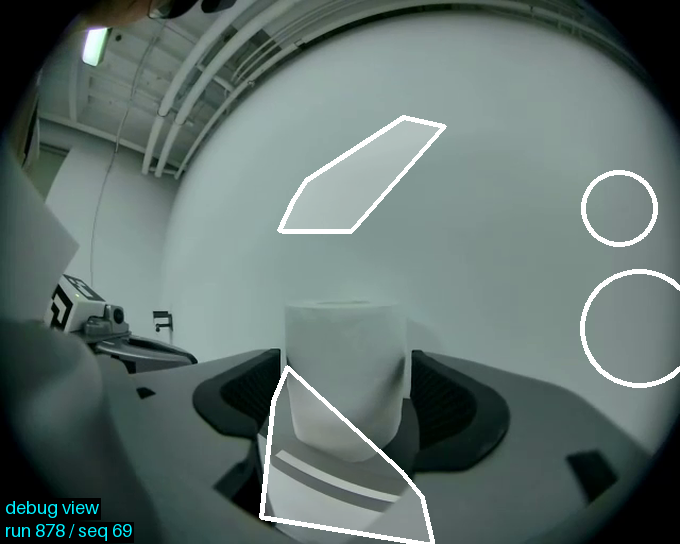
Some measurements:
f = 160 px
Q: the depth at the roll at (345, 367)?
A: Its depth is about 76 millimetres.
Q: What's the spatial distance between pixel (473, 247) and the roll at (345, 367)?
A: Just about 154 millimetres.
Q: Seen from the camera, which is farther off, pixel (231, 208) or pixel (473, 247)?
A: Pixel (231, 208) is deeper.
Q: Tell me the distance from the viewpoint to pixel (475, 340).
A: 117 millimetres from the camera.
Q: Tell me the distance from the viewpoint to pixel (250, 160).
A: Pixel (250, 160) sits about 350 millimetres away.
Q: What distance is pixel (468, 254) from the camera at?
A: Somewhere near 131 millimetres.
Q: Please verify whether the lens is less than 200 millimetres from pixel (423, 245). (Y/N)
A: Y
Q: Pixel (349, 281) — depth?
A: Estimated at 183 millimetres.
